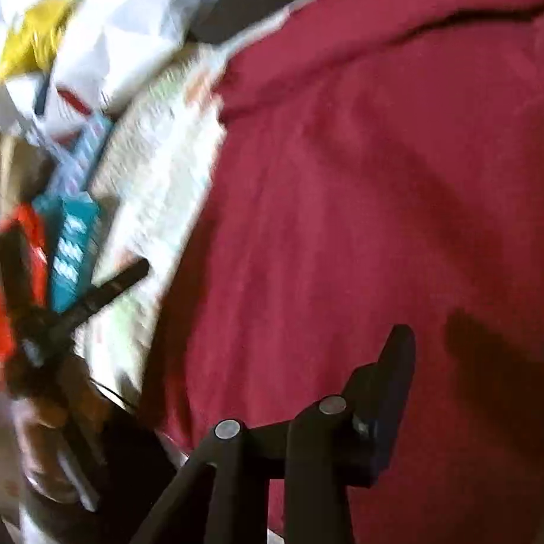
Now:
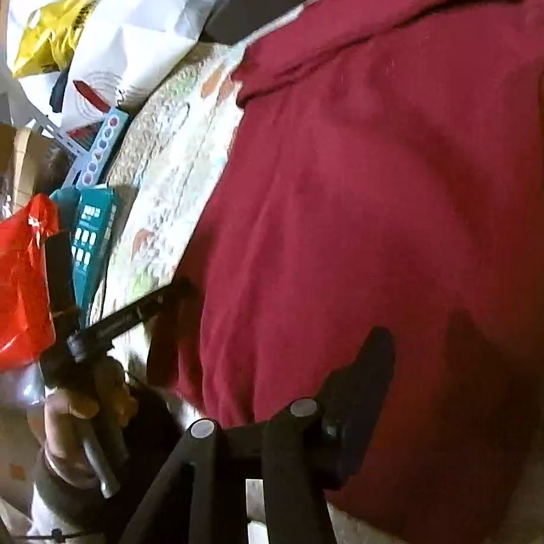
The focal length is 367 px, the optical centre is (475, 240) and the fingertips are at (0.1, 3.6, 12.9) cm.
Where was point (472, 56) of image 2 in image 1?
[476, 86]
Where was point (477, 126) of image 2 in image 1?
[482, 171]
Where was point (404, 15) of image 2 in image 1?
[399, 31]
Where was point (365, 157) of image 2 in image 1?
[358, 188]
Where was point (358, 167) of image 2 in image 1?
[350, 198]
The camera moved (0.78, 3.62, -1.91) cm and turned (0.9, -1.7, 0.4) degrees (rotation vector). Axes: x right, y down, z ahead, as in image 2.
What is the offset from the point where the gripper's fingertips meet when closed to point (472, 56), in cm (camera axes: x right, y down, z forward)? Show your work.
Same point in image 1: (476, 86)
Lens distortion: too large to triangulate
Estimated depth ~ 22.0 cm
Right of the camera ~ -0.2 cm
Down from the camera ~ -12.2 cm
From the fingertips = (right, down, depth) - fingertips = (-0.2, -12.2, 22.0) - (0.1, 3.6, 12.9) = (-0.3, -15.8, 9.1) cm
If I closed now, would that point be between the fingertips? no
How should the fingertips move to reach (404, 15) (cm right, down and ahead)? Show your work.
Same point in image 1: (399, 31)
Lens distortion: too large to triangulate
Estimated depth ~ 25.6 cm
Right of the camera ~ -5.8 cm
Down from the camera ~ -18.5 cm
From the fingertips = (right, down, depth) - fingertips = (-5.8, -18.5, 25.6) - (0.1, 3.6, 12.9) = (-5.9, -22.1, 12.7) cm
If I closed now, would that point be between the fingertips? no
